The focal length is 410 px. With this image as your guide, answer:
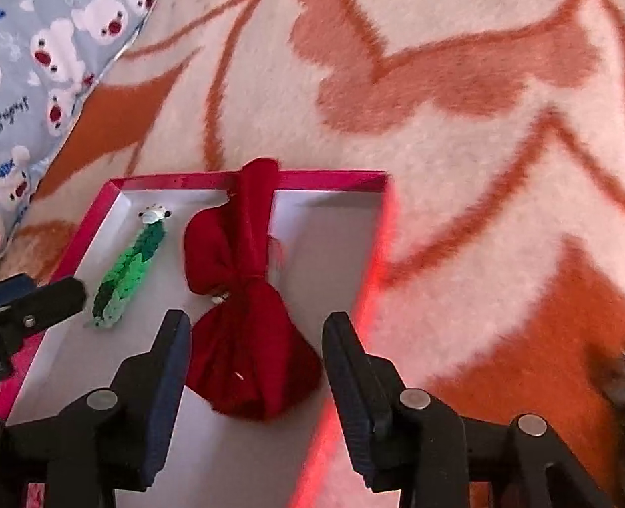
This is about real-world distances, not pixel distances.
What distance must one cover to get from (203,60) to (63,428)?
343 millimetres

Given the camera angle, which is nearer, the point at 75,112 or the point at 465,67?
the point at 465,67

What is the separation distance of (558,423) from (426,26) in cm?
25.0

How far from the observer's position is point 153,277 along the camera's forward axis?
0.24 metres

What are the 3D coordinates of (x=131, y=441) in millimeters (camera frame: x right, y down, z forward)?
(-34, 38, 70)

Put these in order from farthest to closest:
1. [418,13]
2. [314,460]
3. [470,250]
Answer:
[418,13], [470,250], [314,460]

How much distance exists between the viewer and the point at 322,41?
27.8 centimetres

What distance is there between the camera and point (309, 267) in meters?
0.21

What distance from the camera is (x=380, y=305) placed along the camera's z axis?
189 millimetres

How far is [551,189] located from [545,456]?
155mm

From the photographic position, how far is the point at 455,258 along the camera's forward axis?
18.6cm

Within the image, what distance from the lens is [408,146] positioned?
0.22 meters

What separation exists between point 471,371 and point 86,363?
0.22 metres

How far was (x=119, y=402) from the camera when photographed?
0.244ft

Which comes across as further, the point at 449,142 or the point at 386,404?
the point at 449,142

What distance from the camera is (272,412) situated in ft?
0.53

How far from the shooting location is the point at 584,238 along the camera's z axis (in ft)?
0.55

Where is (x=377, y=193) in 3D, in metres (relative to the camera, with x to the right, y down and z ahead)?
(0.033, -0.029, 0.202)

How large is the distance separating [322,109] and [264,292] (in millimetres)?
136

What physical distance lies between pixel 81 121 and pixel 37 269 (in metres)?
0.19

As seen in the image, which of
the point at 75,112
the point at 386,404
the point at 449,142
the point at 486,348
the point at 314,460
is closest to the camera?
the point at 386,404

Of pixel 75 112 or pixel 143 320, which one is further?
pixel 75 112

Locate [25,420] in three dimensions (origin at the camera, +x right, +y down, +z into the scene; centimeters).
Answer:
(-18.8, 12.0, 21.3)
